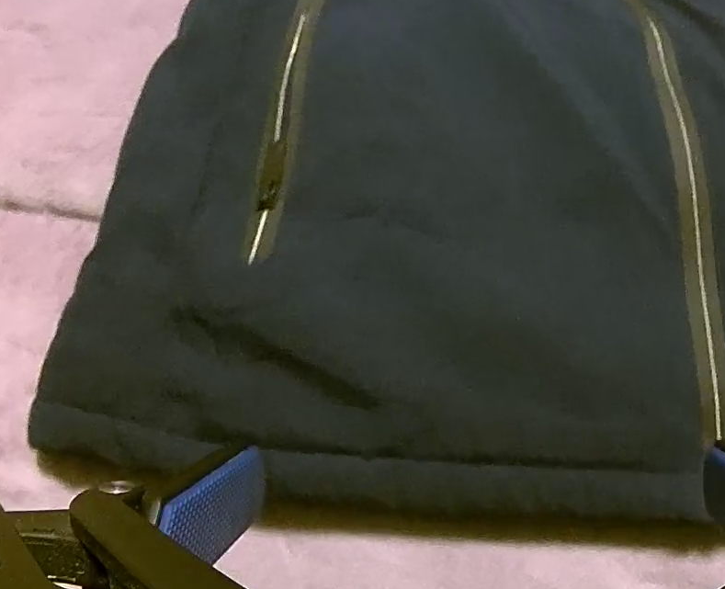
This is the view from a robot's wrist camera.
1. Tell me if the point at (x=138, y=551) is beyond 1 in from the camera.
yes
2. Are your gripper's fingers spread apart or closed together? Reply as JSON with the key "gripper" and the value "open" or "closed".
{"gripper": "open"}
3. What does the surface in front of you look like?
It is a pale pinkish surface that looks like soft fabric.
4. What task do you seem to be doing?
Handling a jacket, possibly to fold it
